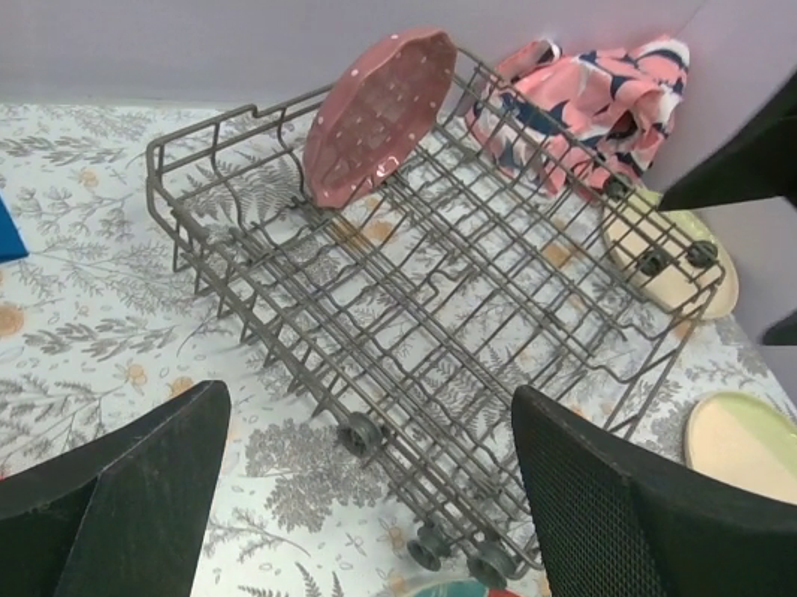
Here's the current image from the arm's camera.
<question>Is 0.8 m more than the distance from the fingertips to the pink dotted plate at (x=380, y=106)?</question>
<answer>Yes.</answer>
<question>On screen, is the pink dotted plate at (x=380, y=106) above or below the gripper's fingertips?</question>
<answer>Above.</answer>
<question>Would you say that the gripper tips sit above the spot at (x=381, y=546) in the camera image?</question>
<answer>Yes.</answer>
